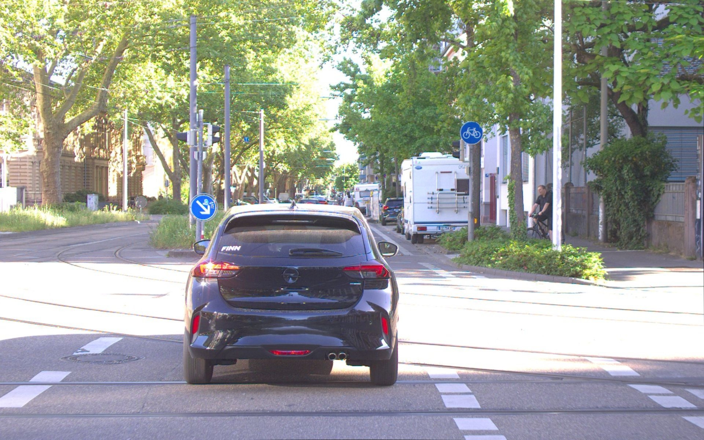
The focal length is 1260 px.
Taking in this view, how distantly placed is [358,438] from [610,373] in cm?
365

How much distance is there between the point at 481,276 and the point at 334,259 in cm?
1498

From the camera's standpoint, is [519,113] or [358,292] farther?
[519,113]

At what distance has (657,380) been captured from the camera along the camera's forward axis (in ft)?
34.8

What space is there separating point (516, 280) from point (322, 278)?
14.1 metres

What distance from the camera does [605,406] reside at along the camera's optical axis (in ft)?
30.5

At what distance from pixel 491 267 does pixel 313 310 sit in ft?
58.3

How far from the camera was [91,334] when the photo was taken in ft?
44.9

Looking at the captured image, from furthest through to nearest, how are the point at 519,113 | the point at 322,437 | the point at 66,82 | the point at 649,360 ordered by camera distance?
1. the point at 66,82
2. the point at 519,113
3. the point at 649,360
4. the point at 322,437

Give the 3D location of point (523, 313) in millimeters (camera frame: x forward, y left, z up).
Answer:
(16232, -2239, -1259)

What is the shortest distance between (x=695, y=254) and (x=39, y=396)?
72.1 feet

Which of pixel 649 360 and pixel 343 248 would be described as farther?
pixel 649 360

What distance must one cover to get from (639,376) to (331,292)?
127 inches

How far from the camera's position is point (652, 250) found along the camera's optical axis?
3097 centimetres

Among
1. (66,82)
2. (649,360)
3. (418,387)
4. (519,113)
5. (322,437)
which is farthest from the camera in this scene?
(66,82)

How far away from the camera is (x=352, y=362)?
924 cm

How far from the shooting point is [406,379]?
935cm

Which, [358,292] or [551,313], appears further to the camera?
[551,313]

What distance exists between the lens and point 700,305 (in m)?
17.8

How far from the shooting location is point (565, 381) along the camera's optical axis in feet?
34.6

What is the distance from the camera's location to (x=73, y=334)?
44.7ft

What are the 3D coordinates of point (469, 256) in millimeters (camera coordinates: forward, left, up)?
(29044, -2759, -928)

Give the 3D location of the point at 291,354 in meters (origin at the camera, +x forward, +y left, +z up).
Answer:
(8.82, 0.41, -0.97)
